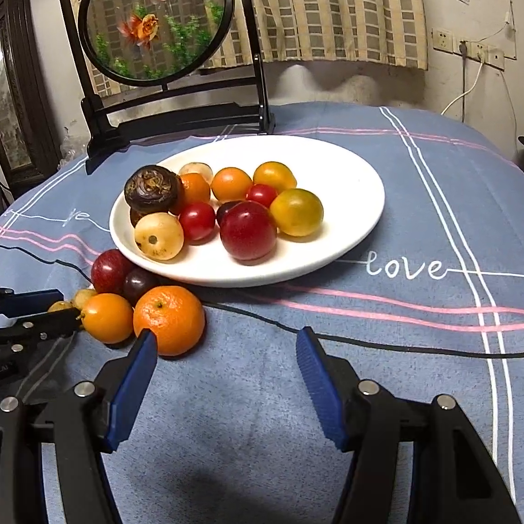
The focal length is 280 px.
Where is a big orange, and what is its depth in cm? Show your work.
Location: (169, 310)
Edges: (143, 295), (196, 343)
Size in the image = sqrt((196 - 143)^2 + (343 - 295)^2) = 72 px
Physical size ≈ 4.2 cm
Distance from the camera = focal length * physical size / size in the image = 280 * 4.2 / 72 = 16.3 cm
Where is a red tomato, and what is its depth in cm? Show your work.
Location: (197, 217)
Edges: (192, 203), (204, 238)
Size in the image = sqrt((204 - 192)^2 + (238 - 203)^2) = 37 px
Physical size ≈ 3.1 cm
Distance from the camera = focal length * physical size / size in the image = 280 * 3.1 / 37 = 23.5 cm
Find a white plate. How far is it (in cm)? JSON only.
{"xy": [347, 184], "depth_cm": 25.3}
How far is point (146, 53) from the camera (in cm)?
38.0
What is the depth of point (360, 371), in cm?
13.1
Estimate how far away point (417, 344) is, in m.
0.130
